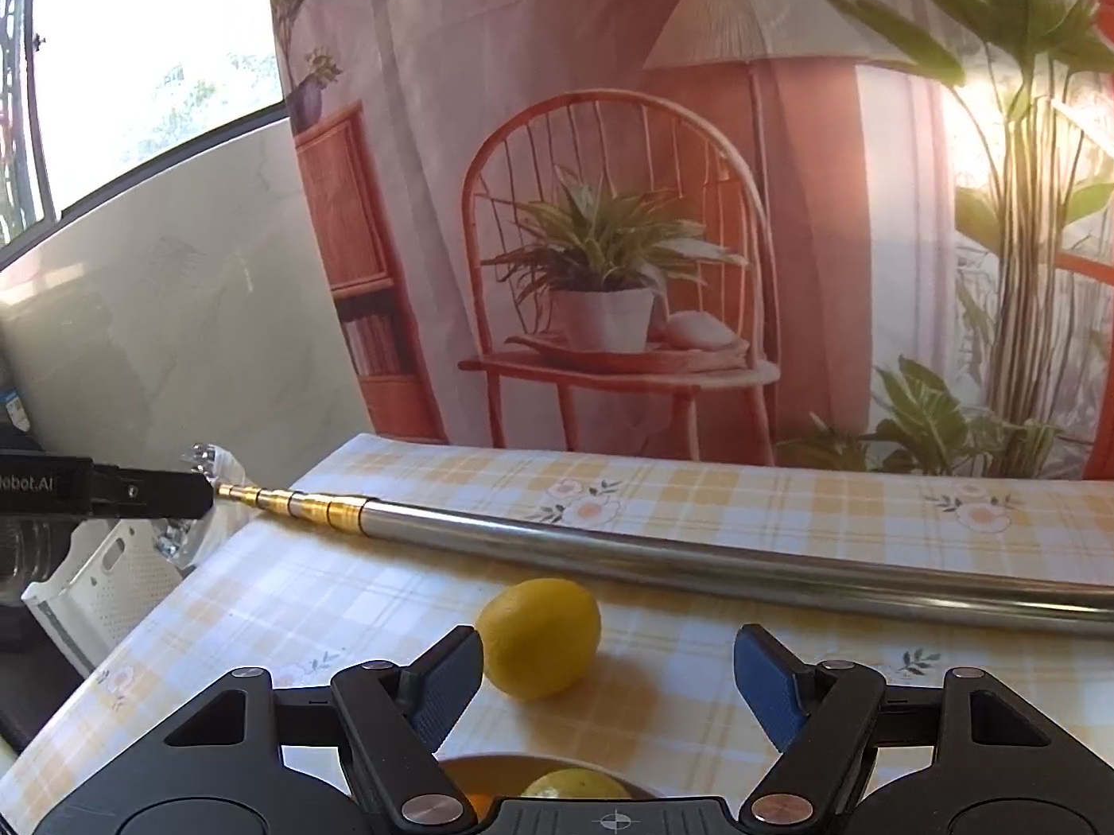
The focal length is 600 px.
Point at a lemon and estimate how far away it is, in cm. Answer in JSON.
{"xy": [541, 631], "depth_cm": 25.7}
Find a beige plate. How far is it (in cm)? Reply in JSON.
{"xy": [479, 774], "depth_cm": 21.5}
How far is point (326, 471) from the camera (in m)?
0.55
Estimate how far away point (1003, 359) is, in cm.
52.8
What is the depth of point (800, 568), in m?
0.29
